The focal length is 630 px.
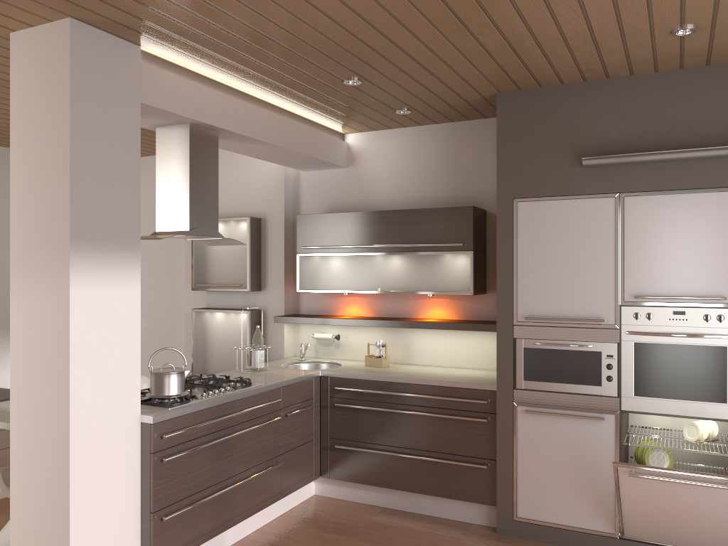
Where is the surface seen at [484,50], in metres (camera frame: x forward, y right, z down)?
(3.12, 0.60, -1.10)

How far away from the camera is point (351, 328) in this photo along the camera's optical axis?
16.4ft

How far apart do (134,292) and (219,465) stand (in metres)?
1.11

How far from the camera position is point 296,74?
3.50 m

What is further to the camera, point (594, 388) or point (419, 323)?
point (419, 323)

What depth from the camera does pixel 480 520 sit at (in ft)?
13.1

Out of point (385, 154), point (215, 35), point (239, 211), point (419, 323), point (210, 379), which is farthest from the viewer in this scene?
point (239, 211)

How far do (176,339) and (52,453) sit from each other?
10.0ft

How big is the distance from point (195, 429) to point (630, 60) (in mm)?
2971

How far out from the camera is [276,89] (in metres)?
3.78

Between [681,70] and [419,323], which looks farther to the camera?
[419,323]

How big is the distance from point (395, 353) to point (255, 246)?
143 cm

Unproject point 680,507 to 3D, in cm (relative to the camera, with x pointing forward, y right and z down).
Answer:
(319, 160, 119)

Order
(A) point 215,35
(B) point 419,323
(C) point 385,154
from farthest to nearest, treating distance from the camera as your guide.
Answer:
(C) point 385,154, (B) point 419,323, (A) point 215,35

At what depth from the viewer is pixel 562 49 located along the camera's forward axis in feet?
10.2

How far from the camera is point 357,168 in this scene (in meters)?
4.96

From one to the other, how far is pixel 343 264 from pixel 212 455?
5.78 ft

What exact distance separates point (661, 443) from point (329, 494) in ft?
7.28

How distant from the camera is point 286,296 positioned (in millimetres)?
5110

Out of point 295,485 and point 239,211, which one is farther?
point 239,211

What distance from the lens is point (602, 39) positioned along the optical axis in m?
2.97

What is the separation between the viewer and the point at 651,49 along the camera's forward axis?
3107 mm

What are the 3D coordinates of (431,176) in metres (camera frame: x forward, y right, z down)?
(4.69, 0.50, -0.72)
